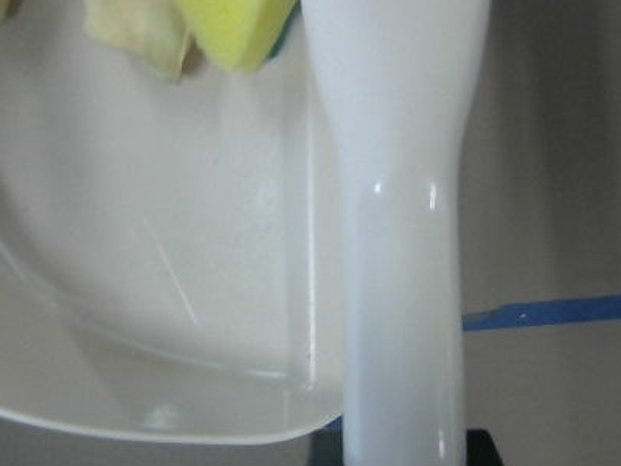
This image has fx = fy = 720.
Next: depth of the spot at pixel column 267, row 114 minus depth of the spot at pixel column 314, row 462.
About 12.8 cm.

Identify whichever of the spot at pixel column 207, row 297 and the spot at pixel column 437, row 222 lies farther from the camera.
The spot at pixel column 207, row 297.

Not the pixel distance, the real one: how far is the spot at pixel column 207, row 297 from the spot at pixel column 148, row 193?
About 4.7 cm.

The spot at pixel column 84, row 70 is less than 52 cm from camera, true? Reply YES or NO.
YES.

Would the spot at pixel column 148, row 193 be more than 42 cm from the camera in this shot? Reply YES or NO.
NO.

